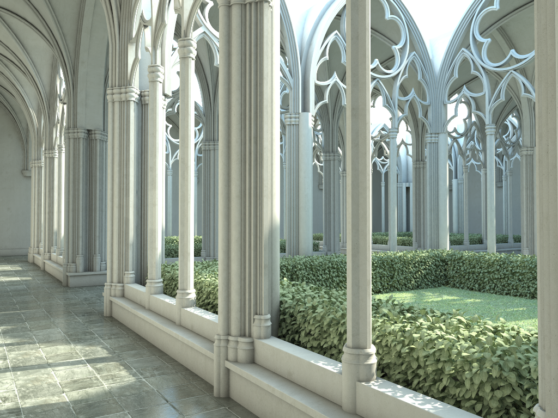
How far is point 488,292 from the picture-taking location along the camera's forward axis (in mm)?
10719

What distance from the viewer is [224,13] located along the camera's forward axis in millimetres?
4749

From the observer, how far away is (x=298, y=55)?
10.7 meters

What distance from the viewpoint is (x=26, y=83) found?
60.8 feet

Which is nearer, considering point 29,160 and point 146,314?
point 146,314

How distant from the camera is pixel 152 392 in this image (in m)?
4.77

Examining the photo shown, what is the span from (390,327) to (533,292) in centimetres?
765

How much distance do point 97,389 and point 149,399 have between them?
645mm

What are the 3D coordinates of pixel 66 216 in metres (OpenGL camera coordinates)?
(-5.50, -0.20, -12.48)

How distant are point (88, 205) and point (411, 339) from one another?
10984mm

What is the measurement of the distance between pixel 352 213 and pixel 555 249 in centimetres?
144

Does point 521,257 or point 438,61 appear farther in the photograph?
point 438,61

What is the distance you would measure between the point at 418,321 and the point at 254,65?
278 centimetres

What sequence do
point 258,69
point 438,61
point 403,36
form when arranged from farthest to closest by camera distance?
point 438,61 > point 403,36 > point 258,69

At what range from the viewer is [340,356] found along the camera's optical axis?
408 cm

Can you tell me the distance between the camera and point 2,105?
2277 centimetres

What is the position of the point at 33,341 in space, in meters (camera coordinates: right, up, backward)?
(-3.44, -1.86, -6.77)

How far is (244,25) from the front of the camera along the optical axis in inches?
186

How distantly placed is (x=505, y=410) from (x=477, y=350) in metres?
0.39

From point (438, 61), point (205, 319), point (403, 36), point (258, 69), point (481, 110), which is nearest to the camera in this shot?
point (258, 69)

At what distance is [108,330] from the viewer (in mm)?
7434

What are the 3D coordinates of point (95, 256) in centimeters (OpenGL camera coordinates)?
(-477, -123, -1258)

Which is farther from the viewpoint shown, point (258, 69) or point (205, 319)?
point (205, 319)
